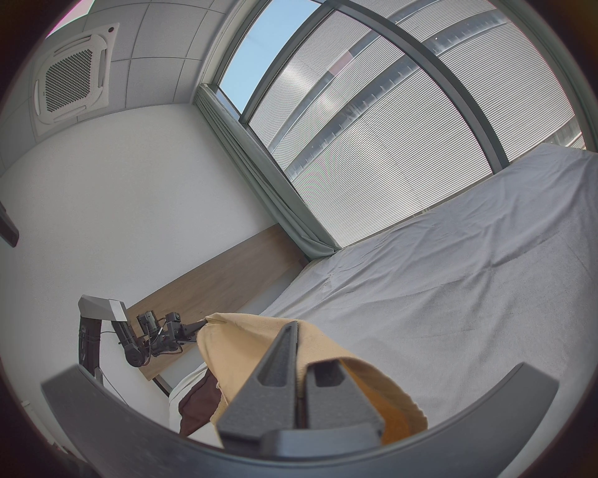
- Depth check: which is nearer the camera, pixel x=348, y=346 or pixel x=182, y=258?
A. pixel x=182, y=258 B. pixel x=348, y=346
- B.
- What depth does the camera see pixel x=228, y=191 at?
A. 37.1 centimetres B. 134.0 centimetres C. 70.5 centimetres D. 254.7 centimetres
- B.
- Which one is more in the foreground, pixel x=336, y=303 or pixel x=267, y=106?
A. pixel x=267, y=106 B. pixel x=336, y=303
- B.
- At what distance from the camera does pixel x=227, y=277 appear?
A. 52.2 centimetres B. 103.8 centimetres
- B.
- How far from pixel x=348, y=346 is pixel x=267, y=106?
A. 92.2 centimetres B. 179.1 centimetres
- B.
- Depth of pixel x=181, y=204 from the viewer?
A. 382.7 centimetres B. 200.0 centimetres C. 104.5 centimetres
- C.
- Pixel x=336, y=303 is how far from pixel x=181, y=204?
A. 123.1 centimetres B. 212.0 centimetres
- A.
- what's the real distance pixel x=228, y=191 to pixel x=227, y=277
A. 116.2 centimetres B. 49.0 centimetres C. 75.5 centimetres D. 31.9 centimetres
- C.
